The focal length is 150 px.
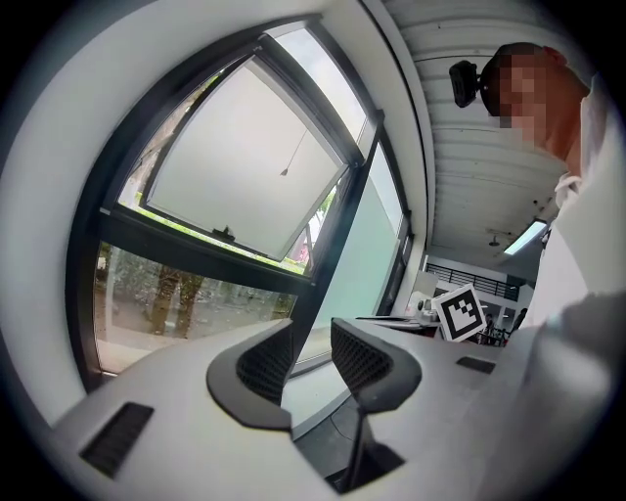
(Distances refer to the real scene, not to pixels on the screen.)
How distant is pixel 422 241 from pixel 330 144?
2995mm

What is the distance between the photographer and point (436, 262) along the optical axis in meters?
3.740

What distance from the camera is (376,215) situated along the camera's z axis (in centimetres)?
133.8

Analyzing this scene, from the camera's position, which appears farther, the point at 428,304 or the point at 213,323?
the point at 213,323

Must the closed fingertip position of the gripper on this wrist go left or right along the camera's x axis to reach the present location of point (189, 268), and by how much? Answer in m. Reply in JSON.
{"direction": "left", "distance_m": 0.358}

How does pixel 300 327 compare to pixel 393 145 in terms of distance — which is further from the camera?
pixel 393 145

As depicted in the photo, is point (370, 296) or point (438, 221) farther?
point (438, 221)

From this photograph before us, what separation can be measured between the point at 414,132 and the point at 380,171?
50.6 cm

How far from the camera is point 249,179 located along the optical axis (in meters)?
0.645

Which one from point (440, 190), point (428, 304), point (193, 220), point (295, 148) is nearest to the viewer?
point (428, 304)

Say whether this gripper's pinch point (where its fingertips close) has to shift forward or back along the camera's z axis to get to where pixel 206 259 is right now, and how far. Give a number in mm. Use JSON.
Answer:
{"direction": "forward", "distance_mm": 273}

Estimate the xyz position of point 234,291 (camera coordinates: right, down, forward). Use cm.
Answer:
(-36.5, 20.2, 64.6)

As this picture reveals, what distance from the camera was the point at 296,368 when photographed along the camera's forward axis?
87.1cm

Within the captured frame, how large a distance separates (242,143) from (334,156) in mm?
540

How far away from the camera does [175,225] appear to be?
0.530 m

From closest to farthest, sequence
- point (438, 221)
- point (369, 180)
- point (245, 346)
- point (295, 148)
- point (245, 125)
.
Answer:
point (245, 346)
point (245, 125)
point (295, 148)
point (369, 180)
point (438, 221)

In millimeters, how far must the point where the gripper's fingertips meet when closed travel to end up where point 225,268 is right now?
425

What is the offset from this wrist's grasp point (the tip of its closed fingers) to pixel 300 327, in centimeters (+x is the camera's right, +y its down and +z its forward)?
(-6.1, 36.5, 62.0)

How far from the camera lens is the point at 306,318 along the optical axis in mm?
737

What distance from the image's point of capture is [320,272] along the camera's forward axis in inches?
29.73

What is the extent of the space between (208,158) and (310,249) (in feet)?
2.225

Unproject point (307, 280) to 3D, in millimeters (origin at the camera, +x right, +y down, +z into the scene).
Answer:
(-16, 155, 714)

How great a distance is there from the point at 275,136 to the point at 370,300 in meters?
1.922

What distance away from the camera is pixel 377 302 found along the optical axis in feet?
6.502

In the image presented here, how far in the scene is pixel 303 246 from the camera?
3.002 ft

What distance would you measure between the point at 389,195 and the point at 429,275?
188.3 centimetres

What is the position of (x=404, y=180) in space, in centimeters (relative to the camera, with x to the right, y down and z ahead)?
(120.9, -88.4, 162.2)
